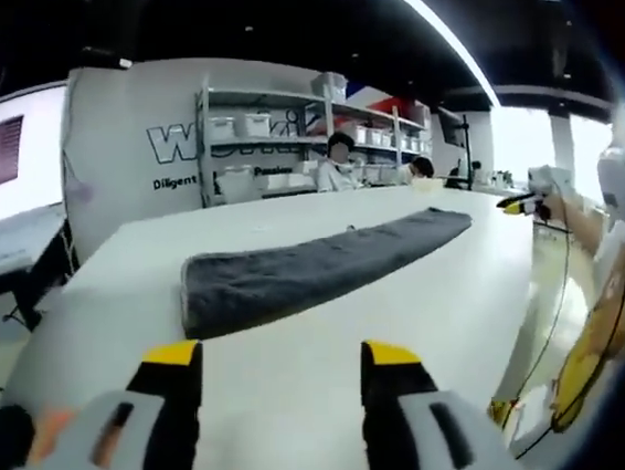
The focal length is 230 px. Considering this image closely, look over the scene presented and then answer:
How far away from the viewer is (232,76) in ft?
8.21

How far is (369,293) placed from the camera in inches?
11.31

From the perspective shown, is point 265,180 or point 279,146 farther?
point 279,146

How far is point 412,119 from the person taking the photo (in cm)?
494.4

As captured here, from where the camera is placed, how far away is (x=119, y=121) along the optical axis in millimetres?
1715

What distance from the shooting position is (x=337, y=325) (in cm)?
22.9

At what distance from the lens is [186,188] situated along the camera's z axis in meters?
2.48

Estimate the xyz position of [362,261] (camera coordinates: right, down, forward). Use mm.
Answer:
(76, 39, 343)

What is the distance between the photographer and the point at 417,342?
19.0 centimetres

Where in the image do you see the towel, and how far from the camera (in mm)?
[308,268], 324 mm

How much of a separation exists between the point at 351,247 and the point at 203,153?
2.64 metres

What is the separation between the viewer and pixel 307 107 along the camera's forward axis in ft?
10.56

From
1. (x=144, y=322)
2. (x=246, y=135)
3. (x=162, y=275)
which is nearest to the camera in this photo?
(x=144, y=322)

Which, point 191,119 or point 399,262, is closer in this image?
point 399,262

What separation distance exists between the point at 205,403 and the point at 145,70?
3.28 metres

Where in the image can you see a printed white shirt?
[621, 183]

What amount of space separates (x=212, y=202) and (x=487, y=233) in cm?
234.6

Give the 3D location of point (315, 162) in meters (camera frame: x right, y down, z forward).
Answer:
(0.044, -0.930, 2.880)

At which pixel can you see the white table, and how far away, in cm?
(108,304), 24.0 cm

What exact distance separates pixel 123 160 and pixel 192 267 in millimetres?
2656
